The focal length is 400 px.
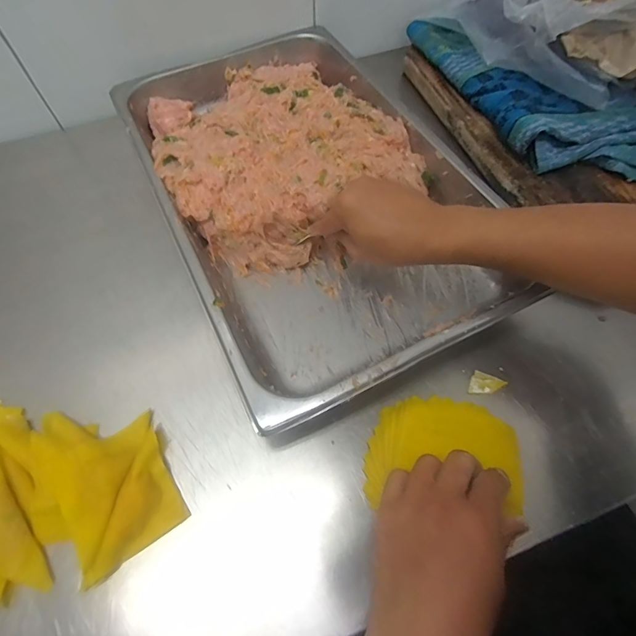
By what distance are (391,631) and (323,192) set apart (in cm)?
37.0

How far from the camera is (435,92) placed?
1.859 ft

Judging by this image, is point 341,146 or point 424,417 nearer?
point 424,417

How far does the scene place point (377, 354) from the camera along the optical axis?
399mm

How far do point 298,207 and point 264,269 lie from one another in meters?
0.077

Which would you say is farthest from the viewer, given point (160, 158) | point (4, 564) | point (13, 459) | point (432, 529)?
point (160, 158)

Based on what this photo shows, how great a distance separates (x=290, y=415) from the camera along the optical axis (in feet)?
1.030

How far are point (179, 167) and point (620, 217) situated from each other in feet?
1.349

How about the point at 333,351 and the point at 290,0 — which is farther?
the point at 290,0

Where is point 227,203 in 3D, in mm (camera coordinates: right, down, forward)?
(-98, -123, 428)

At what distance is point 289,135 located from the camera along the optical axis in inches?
18.34

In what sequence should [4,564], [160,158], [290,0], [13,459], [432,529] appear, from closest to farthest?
[432,529] → [4,564] → [13,459] → [160,158] → [290,0]

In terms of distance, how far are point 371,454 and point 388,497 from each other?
0.063 meters

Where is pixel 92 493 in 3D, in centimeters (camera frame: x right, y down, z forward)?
(-18.2, 14.2, 32.2)

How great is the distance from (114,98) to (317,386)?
1.516ft

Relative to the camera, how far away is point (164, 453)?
35.8 centimetres

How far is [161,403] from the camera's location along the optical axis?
381 mm

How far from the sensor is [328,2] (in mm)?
570

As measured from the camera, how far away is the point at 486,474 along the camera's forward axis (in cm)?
28.1

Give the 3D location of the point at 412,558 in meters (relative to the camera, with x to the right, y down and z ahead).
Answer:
(0.058, 0.147, 0.243)

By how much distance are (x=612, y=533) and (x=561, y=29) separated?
55.1cm

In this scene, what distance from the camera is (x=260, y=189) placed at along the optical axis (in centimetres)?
42.0
